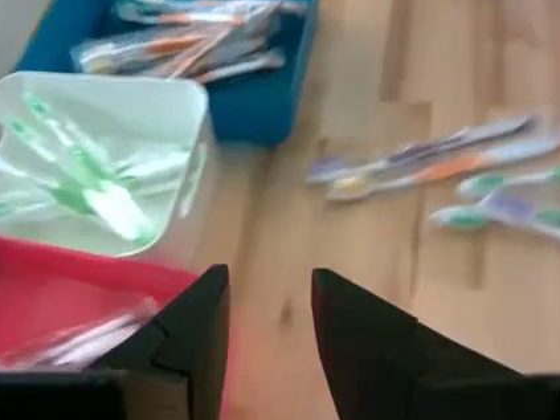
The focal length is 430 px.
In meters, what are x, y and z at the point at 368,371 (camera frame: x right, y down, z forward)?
(0.015, 0.027, 0.075)

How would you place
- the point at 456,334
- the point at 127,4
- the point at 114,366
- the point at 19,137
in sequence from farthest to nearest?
1. the point at 127,4
2. the point at 19,137
3. the point at 456,334
4. the point at 114,366

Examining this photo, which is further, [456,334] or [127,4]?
[127,4]

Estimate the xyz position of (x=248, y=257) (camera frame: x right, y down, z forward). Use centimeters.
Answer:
(-2.5, 3.7, 33.1)

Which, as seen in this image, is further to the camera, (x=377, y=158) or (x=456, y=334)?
(x=377, y=158)

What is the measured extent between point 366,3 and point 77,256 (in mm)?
359

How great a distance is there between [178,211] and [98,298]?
0.111 m

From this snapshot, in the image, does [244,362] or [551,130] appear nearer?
[244,362]

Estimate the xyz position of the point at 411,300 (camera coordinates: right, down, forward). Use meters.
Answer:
(0.089, 0.062, 0.306)

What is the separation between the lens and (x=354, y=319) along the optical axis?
0.080 meters

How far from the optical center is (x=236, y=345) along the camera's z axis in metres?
0.303

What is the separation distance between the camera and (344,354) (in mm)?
85

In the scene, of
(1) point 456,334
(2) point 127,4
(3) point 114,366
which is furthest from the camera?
(2) point 127,4

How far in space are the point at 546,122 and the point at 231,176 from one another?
9.85 inches

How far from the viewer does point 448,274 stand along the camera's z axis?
0.312m

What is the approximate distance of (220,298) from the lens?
0.281 feet

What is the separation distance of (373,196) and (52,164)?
9.91 inches

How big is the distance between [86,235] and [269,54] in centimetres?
23.2

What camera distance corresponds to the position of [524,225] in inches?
12.64

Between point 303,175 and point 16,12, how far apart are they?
211.6cm

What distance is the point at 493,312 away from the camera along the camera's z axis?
0.298 meters

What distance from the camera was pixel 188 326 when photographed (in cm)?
7.1

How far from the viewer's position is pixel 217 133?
365 mm
